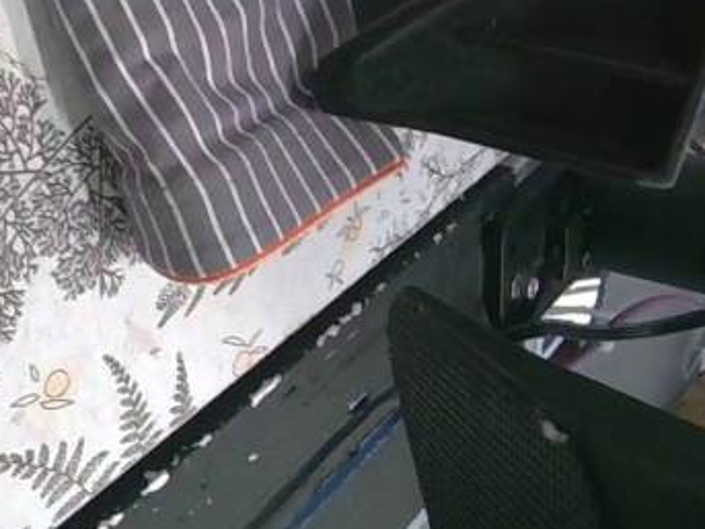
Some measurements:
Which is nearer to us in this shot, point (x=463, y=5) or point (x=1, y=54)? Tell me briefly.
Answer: Should be point (x=1, y=54).
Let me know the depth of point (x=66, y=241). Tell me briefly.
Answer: Somewhere near 19.7 centimetres.
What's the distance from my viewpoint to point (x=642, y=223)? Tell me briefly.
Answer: Roughly 43.1 centimetres.
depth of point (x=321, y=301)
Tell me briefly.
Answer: Maybe 29.9 centimetres.
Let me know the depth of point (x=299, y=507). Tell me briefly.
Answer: Around 31.5 centimetres.
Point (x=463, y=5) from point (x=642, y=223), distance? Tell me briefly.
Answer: Estimated: 25.3 centimetres.
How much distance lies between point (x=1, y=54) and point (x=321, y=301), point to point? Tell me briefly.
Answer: It comes to 15.3 centimetres.
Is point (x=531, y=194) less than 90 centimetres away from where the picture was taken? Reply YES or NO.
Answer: YES
